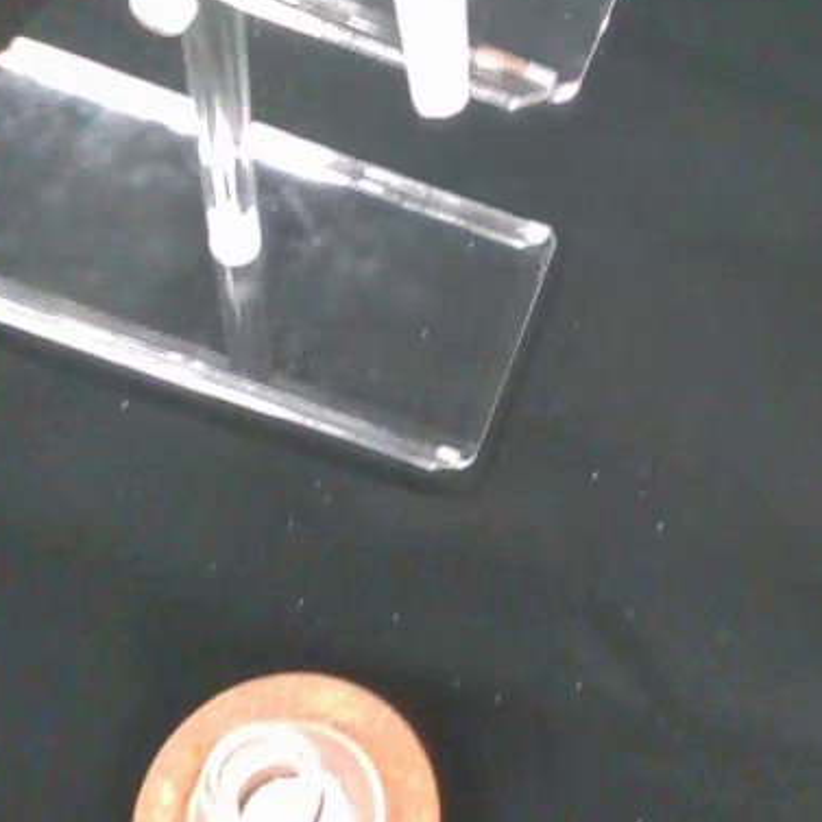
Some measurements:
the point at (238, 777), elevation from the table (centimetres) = 9
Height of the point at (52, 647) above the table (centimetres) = 0
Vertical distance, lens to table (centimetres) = 39
